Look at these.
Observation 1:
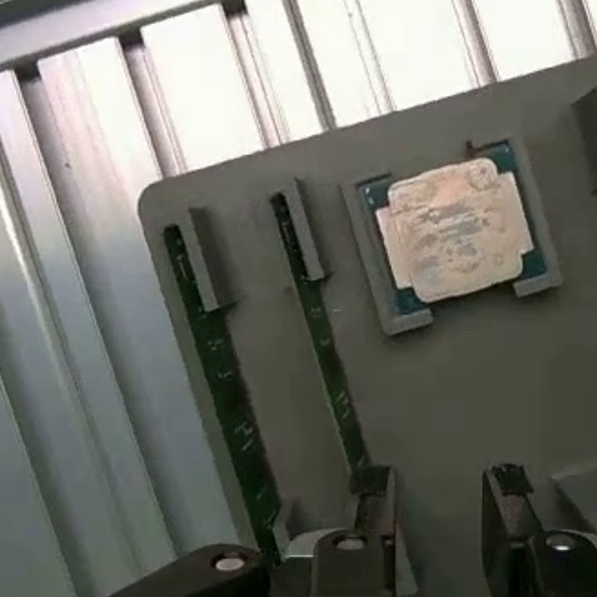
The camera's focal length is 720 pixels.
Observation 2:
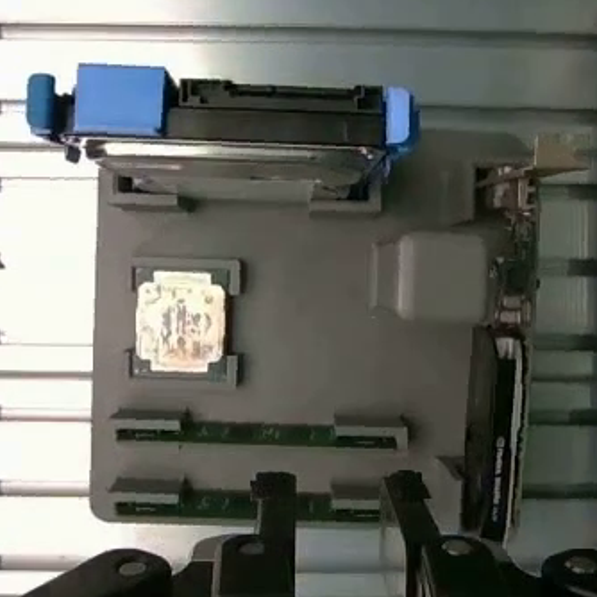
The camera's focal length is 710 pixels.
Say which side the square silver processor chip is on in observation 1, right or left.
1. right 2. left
1
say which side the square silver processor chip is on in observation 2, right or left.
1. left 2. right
1
